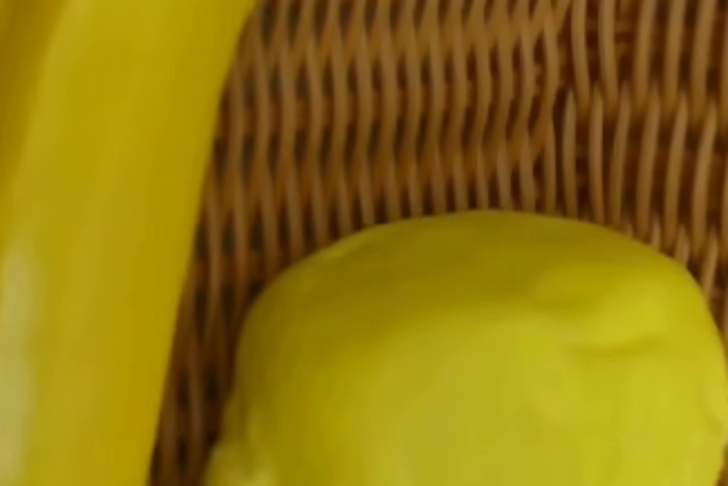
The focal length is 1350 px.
Turning the photo upside down by flipping it top to bottom, on which side would the banana located at (x=144, y=23) appear, right or left?
Answer:
left
Would a robot be mistaken if it reported that the banana located at (x=144, y=23) appears left of the lemon located at (x=471, y=404) in the camera image?
Answer:
no
